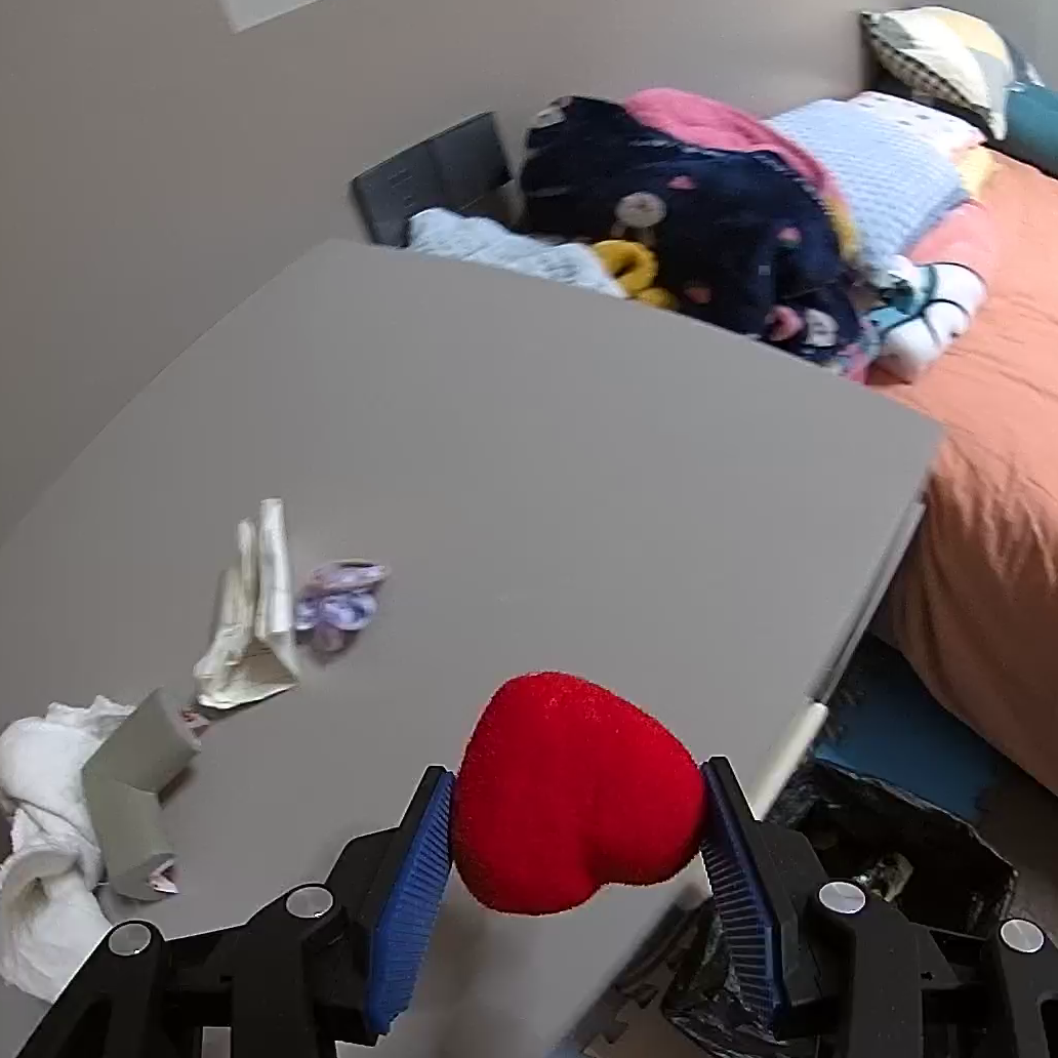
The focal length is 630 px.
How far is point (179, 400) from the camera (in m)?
0.357
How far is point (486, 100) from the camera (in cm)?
45.6
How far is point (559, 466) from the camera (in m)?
0.263
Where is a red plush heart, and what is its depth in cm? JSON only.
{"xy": [573, 796], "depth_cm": 10.5}
